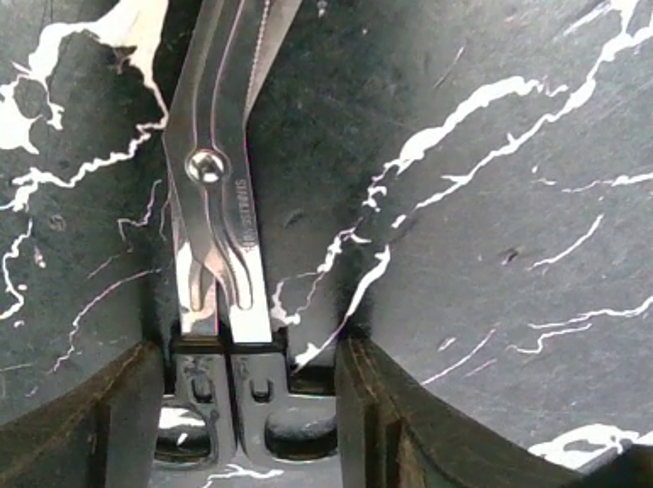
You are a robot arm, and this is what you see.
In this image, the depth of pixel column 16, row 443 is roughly 3 inches.
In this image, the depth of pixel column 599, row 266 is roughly 5 inches.
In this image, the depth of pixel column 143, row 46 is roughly 4 inches.
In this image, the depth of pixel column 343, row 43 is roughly 4 inches.
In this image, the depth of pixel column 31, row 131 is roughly 4 inches.
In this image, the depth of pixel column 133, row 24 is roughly 4 inches.
